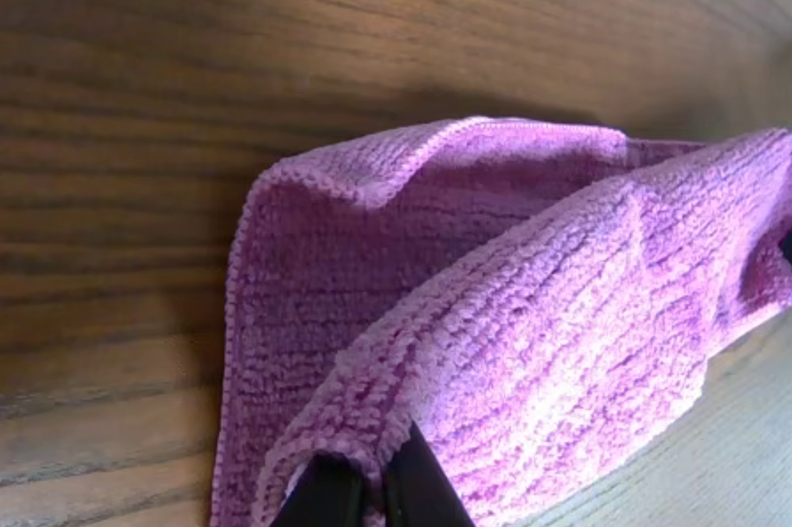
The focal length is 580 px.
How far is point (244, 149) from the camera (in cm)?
13.2
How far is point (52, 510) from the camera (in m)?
0.11
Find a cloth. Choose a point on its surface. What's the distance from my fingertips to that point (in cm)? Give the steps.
Where the fingertips would meet: pixel (363, 444), depth ~ 9.5 cm
Cloth: pixel (501, 273), depth ~ 14.3 cm
Forward = object depth - fingertip depth = 14.3 - 9.5 = 4.8 cm
Right of the fingertips ~ 3.4 cm
Down from the fingertips ~ -2.6 cm
Distance = sqrt(forward**2 + right**2 + down**2) = sqrt(4.8**2 + 3.4**2 + (-2.6)**2) = 6.4 cm
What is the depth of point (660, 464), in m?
0.26
